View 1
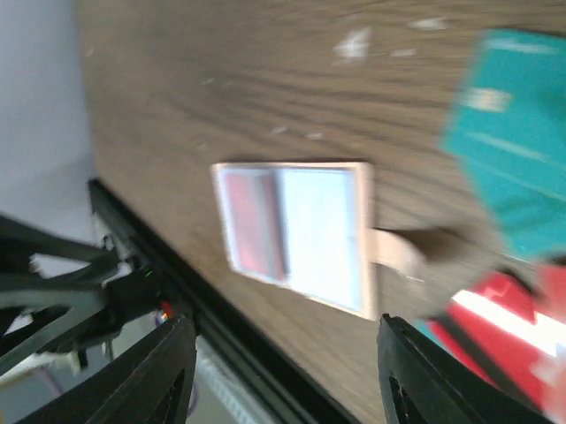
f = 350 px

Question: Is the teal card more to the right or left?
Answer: right

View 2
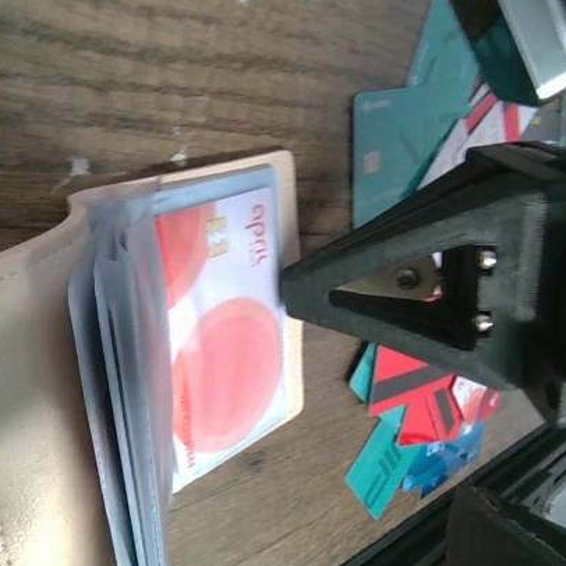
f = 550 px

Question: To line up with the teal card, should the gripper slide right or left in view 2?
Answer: right

